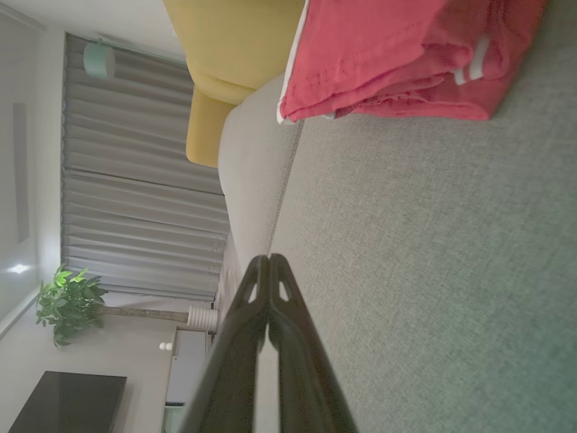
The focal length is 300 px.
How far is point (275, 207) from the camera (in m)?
0.604
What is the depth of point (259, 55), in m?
0.764
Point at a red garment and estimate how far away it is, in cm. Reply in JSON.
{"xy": [397, 58], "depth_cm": 12.6}
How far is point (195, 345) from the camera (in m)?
3.018
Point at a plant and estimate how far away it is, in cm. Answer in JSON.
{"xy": [68, 301], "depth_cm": 303.6}
